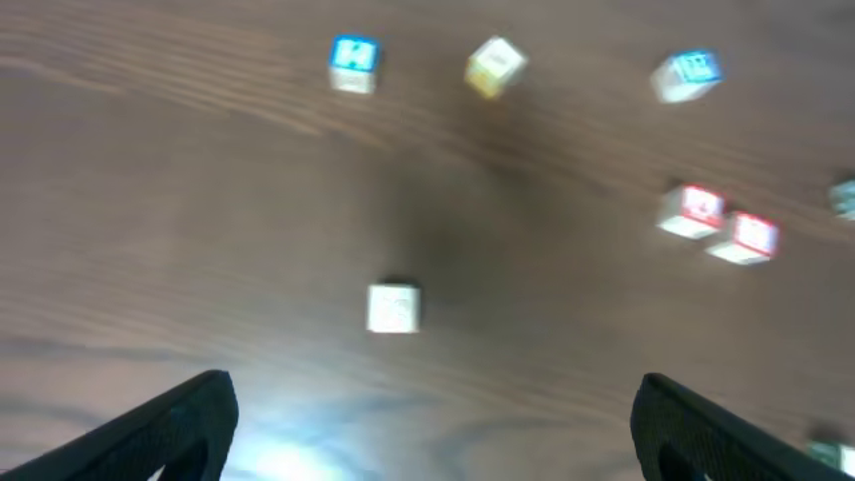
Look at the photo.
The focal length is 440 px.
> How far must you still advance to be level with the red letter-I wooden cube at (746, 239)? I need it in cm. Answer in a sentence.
Only counting the approach direction, the red letter-I wooden cube at (746, 239) is forward of the fingertip plane by 22.8 cm.
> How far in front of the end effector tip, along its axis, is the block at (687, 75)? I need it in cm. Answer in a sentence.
Ignoring sideways offset, the block at (687, 75) is ahead of the fingertips along the approach axis by 31.5 cm.
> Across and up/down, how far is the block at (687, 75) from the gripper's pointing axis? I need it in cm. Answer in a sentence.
Aligning the claw with the block at (687, 75) in the gripper's own frame takes 21.6 cm to the right and 3.8 cm up.
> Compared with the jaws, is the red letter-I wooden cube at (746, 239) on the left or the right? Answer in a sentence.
In the photo, the red letter-I wooden cube at (746, 239) is found to the right of the gripper.
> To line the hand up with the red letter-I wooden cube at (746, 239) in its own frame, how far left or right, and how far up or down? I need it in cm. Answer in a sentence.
The sideways and vertical offset from the gripper's axis to the red letter-I wooden cube at (746, 239) is 24.4 cm to the right and 7.3 cm down.
